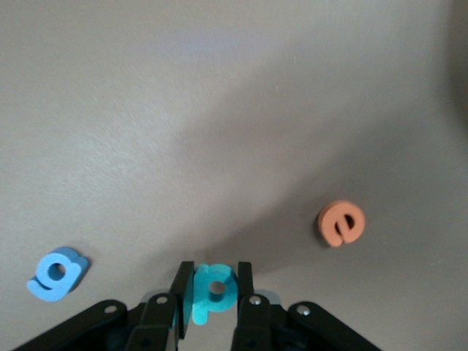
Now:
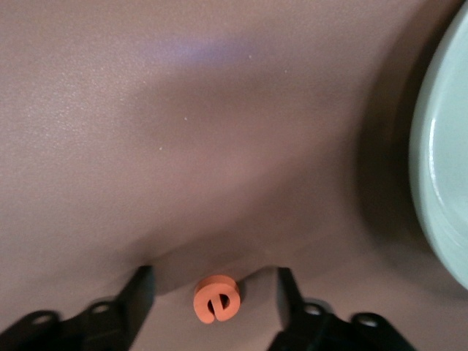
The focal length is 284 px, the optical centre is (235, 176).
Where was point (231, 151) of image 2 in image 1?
[335, 80]
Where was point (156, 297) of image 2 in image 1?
[285, 229]
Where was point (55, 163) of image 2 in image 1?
[192, 115]
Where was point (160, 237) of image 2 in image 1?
[283, 169]
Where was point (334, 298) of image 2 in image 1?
[452, 211]
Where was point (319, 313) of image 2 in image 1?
on the gripper
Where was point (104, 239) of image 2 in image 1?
[236, 177]
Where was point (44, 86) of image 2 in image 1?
[181, 53]
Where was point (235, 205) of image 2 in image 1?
[345, 129]
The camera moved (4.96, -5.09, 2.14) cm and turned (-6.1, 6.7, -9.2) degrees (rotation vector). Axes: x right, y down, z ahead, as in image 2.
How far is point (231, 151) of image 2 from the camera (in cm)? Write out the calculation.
In image 1: (335, 80)
Lens distortion: small
With the camera's turn undone = (335, 80) rotated by (6.1, -6.7, 9.2) degrees = (318, 64)
Shift in x = 318 - 231 = 87 px
Pixels from centre = 318 - 235 = 83 px
Depth = (focal length * move right - pixels from centre * move ahead) / shift = (284 * 4.96 - 83 * 2.14) / 87 = (1408.64 - 177.62) / 87 = 1231.02 / 87 = 14.1 cm
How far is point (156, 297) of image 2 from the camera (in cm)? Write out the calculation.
In image 1: (285, 229)
Lens distortion: small
With the camera's turn undone = (285, 229) rotated by (6.1, -6.7, 9.2) degrees = (244, 202)
Shift in y = 202 - 297 = -95 px
Pixels from centre = 202 - 176 = 26 px
Depth = (focal length * move down - pixels from centre * move ahead) / shift = (284 * (-5.09) - 26 * 2.14) / (-95) = (-1445.56 - 55.64) / (-95) = -1501.2 / (-95) = 15.8 cm
